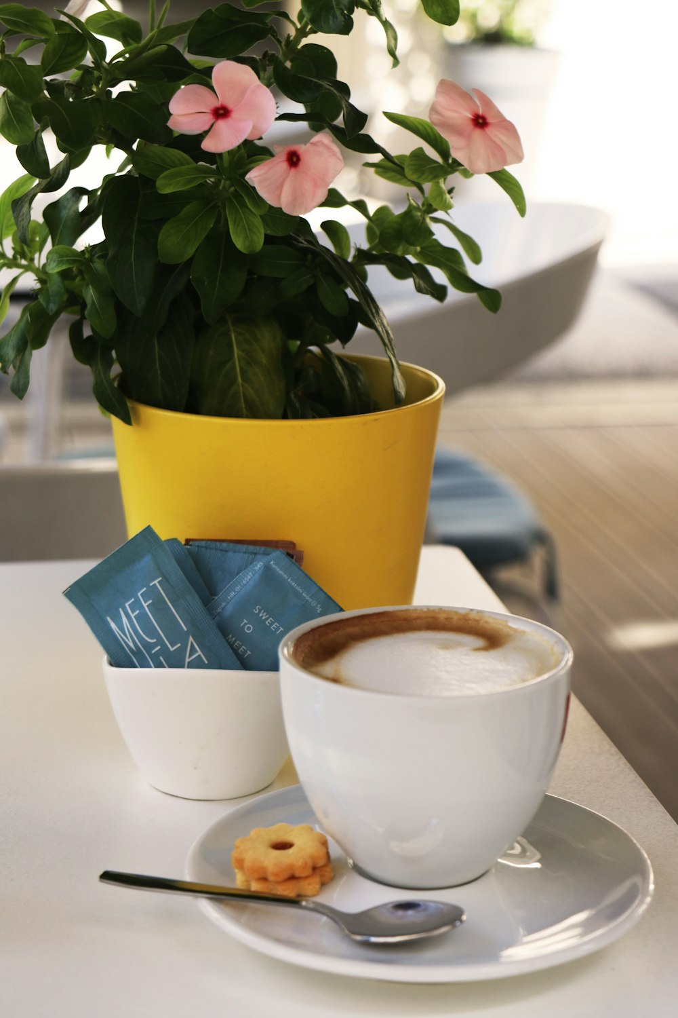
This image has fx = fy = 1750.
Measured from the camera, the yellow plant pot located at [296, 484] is 70.2 cm away.
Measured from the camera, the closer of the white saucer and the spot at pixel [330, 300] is the white saucer.
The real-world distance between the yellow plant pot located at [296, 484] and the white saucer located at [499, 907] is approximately 20.7 cm.
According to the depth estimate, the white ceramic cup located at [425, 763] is 54.5 cm from the camera.
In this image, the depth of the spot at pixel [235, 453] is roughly 69.7 cm.
